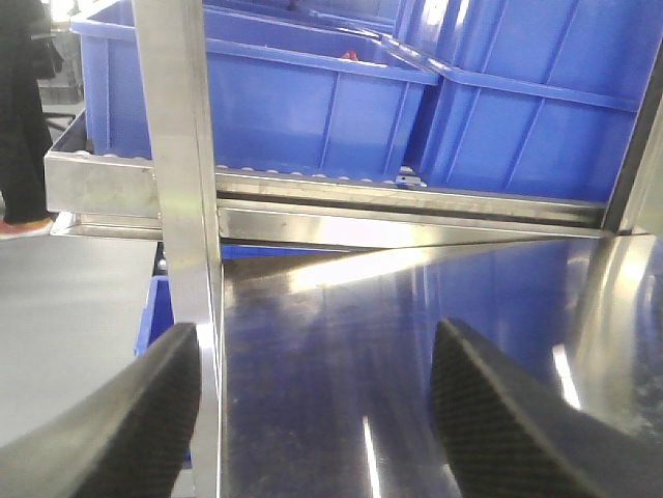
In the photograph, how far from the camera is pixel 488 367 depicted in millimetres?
92

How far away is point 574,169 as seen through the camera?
2.569 feet

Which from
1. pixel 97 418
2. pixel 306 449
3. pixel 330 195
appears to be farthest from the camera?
pixel 330 195

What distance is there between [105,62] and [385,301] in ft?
1.439

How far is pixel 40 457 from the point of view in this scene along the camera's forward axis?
6.9 centimetres

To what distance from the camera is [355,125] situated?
2.389 feet

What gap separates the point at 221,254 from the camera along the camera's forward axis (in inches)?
25.06

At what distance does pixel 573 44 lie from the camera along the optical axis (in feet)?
2.260

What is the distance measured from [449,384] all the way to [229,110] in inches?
24.80

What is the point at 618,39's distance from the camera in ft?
2.282

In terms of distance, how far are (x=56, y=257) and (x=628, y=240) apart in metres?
2.068

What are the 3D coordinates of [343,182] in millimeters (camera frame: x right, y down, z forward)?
(31, -60, 683)

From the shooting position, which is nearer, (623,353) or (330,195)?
(623,353)

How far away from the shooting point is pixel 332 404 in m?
0.433

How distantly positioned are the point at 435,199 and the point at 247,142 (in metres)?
0.275

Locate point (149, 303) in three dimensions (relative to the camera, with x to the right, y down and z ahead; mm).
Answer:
(-397, 178, 1194)

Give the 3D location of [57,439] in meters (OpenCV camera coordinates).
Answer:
(-0.037, 0.030, 0.073)

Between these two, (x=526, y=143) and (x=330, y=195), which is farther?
(x=526, y=143)

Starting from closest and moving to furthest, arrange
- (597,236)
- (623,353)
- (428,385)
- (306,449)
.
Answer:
1. (306,449)
2. (428,385)
3. (623,353)
4. (597,236)

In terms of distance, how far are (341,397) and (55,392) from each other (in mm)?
1358

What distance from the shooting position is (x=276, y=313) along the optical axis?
0.541 m

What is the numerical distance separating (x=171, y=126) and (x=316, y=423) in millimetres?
332

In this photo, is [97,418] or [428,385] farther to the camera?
[428,385]
